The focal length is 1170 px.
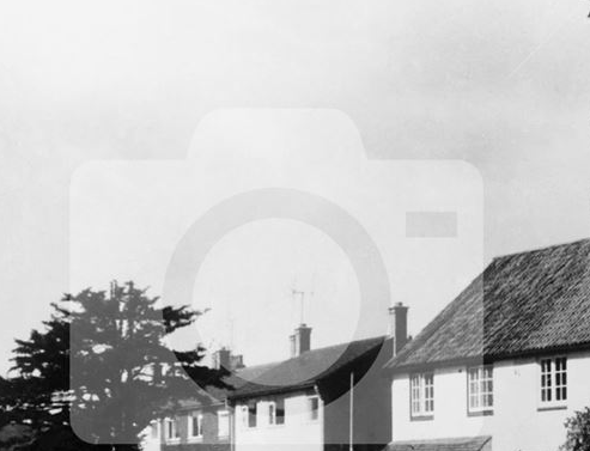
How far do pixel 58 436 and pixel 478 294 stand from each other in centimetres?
1695

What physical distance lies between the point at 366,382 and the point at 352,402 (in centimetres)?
154

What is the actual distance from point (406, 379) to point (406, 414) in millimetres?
1148

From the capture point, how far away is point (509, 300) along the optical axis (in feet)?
121

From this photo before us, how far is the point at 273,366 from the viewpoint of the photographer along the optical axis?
58382mm

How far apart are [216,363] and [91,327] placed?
295 inches

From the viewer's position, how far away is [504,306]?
3686 cm

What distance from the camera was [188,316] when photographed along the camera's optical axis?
47605mm

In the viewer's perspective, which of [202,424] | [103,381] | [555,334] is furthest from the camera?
[202,424]

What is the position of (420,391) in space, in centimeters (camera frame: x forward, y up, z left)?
(3784, -541, -409)

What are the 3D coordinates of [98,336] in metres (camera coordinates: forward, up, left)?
(45.41, -4.35, 7.68)

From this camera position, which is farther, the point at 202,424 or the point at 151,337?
the point at 202,424

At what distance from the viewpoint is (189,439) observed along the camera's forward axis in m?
60.4

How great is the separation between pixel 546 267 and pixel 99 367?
18074mm

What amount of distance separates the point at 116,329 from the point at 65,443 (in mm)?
4856

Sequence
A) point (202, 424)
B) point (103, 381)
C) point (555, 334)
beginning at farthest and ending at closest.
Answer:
point (202, 424), point (103, 381), point (555, 334)

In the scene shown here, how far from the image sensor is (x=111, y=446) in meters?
43.7

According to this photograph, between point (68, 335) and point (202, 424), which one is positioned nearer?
point (68, 335)

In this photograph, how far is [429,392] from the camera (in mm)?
37470

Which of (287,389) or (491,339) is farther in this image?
(287,389)

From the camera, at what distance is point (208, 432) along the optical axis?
2280 inches

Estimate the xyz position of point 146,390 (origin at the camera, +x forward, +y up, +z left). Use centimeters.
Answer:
(4495, -640, 576)

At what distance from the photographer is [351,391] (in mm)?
48359
